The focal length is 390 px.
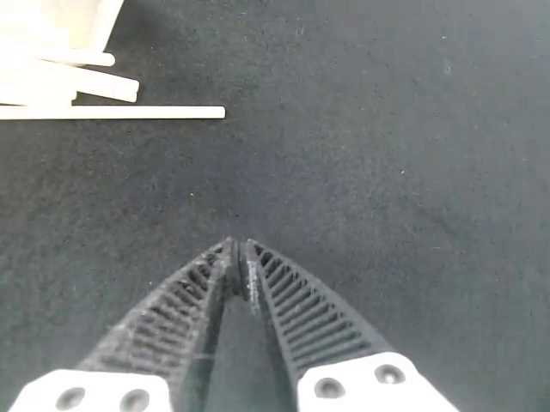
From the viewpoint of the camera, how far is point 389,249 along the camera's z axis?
0.196 meters

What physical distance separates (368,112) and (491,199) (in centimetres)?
8.6

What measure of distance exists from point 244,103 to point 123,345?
143mm

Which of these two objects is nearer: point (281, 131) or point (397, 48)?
point (281, 131)

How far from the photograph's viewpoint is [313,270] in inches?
7.18

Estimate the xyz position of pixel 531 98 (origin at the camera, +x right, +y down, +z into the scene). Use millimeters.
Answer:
(173, -68, 259)

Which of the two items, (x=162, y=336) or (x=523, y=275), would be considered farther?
(x=523, y=275)

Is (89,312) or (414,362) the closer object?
(89,312)

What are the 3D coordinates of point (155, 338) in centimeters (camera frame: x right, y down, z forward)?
(-2.6, 3.2, 9.1)

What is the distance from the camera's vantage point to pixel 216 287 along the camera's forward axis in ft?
0.371

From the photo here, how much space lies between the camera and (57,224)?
6.33 inches

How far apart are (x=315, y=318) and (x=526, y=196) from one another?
194mm

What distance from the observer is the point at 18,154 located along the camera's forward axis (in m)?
0.166

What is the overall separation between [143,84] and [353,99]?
0.371 feet

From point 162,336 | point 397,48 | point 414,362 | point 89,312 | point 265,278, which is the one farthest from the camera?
point 397,48

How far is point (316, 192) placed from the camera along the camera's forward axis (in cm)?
19.6

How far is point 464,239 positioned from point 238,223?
0.122 metres

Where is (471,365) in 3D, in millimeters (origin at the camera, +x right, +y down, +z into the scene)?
(96, 79, 187)

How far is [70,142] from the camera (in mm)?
173

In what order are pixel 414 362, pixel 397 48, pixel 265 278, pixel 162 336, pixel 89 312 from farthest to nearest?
pixel 397 48 → pixel 414 362 → pixel 89 312 → pixel 265 278 → pixel 162 336

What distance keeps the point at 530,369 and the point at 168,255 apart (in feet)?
0.610

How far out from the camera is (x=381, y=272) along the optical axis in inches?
7.53

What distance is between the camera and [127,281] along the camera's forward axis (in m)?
0.161
